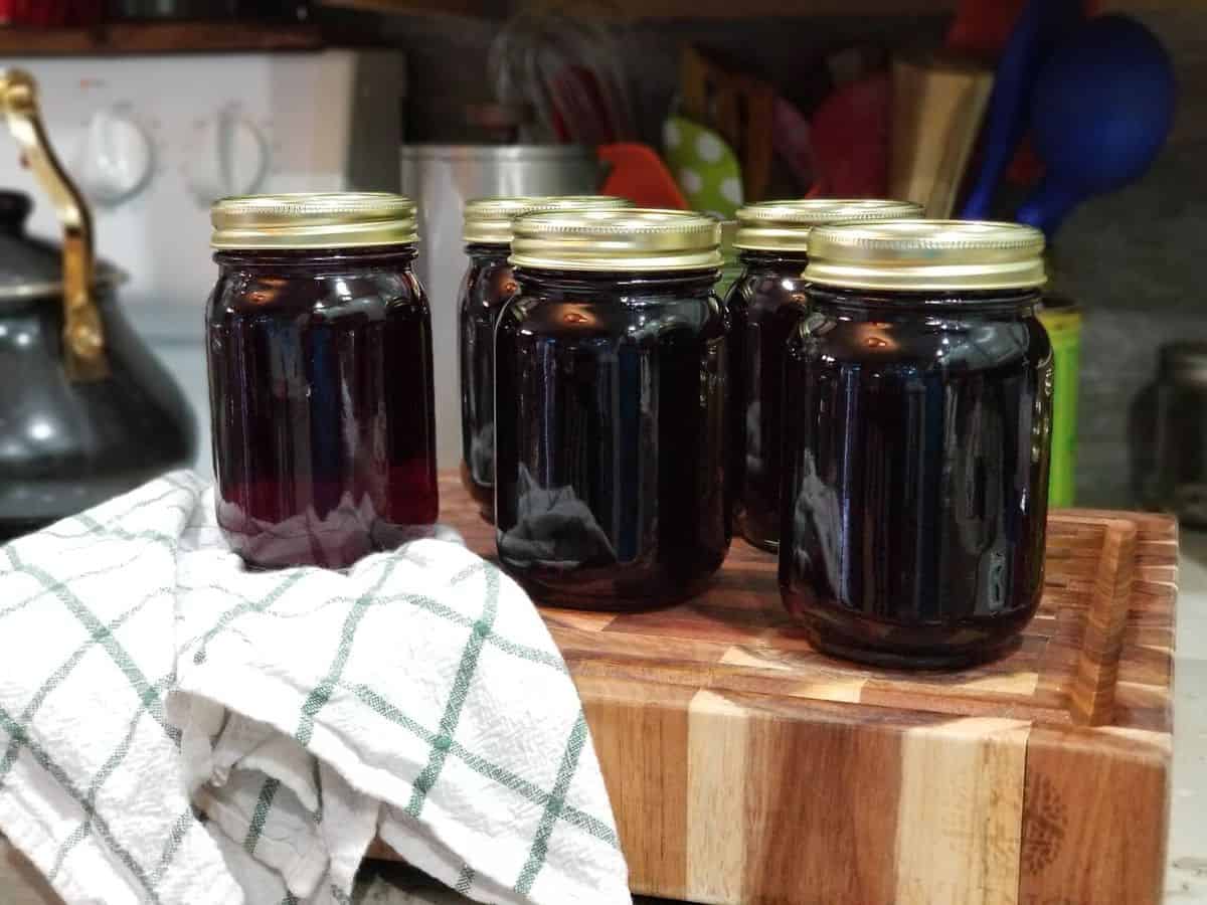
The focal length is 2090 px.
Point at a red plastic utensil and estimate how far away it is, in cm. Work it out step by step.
Pixel: (853, 139)
Opposite edges: (843, 197), (864, 76)
Apparent span = √((864 − 843)² + (197 − 76)²) = 123 px
Actual span ≈ 6.1 cm
Distance = focal length × actual span ÷ apparent span = 2090 × 6.1 ÷ 123 = 103.7 cm
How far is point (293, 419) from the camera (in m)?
0.739
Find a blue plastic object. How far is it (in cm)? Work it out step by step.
Pixel: (1097, 115)
Opposite edges: (1044, 230), (1139, 23)
Apparent span = √((1139 − 1044)² + (230 − 23)²) = 228 px
Actual span ≈ 10.6 cm
Distance = focal length × actual span ÷ apparent span = 2090 × 10.6 ÷ 228 = 97.2 cm
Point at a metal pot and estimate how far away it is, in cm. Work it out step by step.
Pixel: (447, 243)
Opposite edges: (442, 464), (505, 145)
Apparent span = √((505 − 442)² + (464 − 145)²) = 325 px
Actual span ≈ 16.2 cm
Distance = focal length × actual span ÷ apparent span = 2090 × 16.2 ÷ 325 = 104.2 cm
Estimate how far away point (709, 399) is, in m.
0.731
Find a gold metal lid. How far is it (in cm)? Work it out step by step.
Pixel: (925, 255)
Opposite edges: (810, 255), (1042, 255)
Apparent span = 1042 − 810 = 232 px
Actual span ≈ 7.4 cm
Distance = focal length × actual span ÷ apparent span = 2090 × 7.4 ÷ 232 = 66.7 cm
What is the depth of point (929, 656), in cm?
69.0
